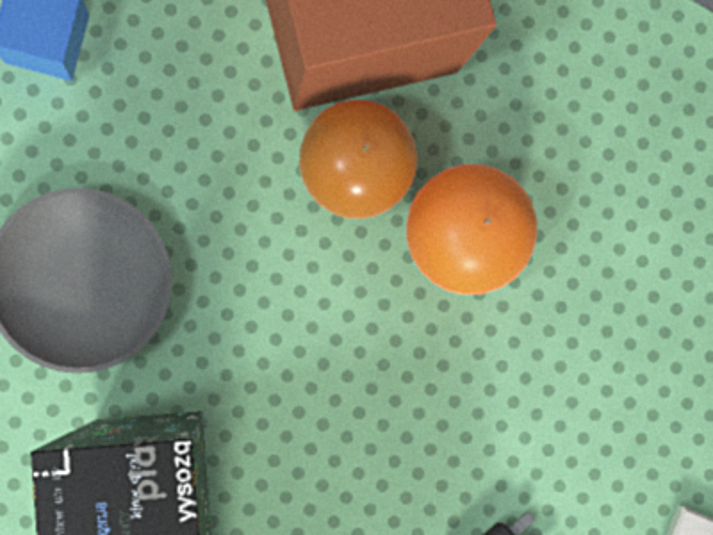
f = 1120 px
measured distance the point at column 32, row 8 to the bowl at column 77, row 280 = 15 centimetres
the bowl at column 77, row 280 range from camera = 64 centimetres
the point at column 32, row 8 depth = 62 centimetres
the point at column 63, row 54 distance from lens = 62 centimetres
